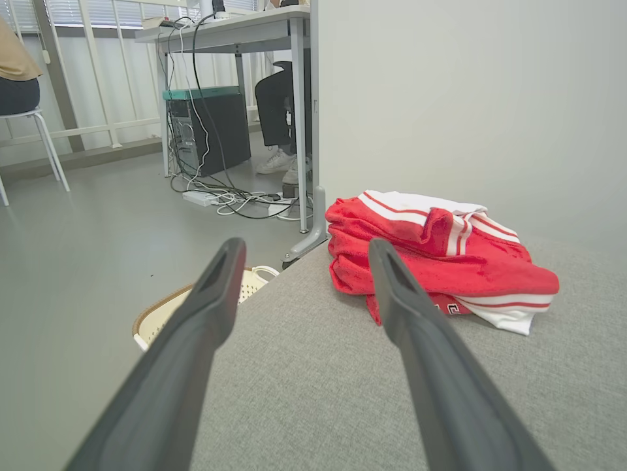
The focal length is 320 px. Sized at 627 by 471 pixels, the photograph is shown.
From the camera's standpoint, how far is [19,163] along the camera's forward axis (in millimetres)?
2271

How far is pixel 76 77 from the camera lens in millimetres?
2262

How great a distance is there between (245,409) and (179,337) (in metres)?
0.20

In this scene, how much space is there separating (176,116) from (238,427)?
6.363ft

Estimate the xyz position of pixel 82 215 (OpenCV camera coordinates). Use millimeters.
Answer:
(-1202, -102, 1644)

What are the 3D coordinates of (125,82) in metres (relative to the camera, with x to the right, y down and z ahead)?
(-1.500, -1.214, 2.483)

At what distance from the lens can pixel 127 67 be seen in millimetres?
2448

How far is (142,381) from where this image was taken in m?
0.06

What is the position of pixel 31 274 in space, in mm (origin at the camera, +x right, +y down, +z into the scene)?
(-1067, 148, 1186)

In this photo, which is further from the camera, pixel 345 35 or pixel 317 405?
pixel 345 35

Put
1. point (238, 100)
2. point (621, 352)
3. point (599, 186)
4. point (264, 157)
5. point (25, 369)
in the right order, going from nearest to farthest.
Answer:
point (621, 352), point (599, 186), point (25, 369), point (238, 100), point (264, 157)

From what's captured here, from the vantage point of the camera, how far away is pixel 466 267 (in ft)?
0.94

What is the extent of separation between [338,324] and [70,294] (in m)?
1.13

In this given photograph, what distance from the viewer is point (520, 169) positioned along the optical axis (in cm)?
68.4

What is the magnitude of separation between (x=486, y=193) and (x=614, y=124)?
0.865 feet

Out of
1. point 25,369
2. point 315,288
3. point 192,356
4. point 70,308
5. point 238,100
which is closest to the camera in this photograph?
point 192,356

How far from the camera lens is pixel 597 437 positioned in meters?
0.20

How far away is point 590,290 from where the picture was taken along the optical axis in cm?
32.4

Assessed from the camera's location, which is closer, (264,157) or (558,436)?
(558,436)

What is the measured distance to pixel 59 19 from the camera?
2051mm

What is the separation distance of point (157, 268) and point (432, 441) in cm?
124.1

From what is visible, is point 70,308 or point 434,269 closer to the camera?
point 434,269

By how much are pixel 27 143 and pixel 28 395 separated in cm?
232.6
